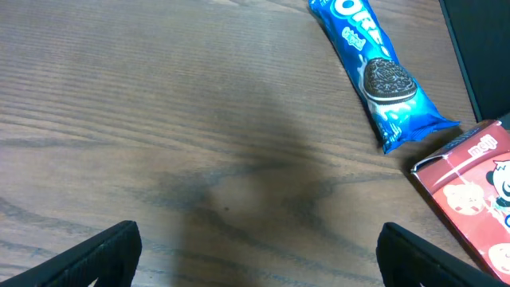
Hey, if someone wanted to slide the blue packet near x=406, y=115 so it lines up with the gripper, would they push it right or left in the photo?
left

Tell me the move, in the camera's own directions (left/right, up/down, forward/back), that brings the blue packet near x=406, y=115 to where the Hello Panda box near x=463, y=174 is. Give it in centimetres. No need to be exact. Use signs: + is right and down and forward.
[3, 4, -2]

